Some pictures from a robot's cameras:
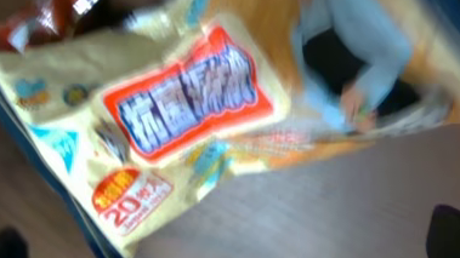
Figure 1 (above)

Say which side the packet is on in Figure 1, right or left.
right
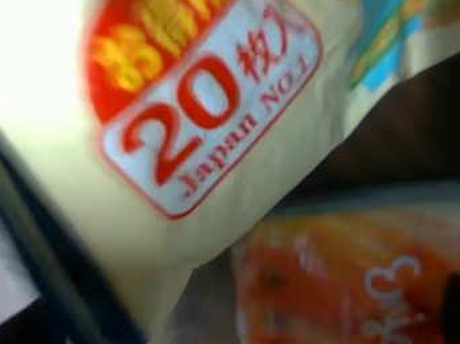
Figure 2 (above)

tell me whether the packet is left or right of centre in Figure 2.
right
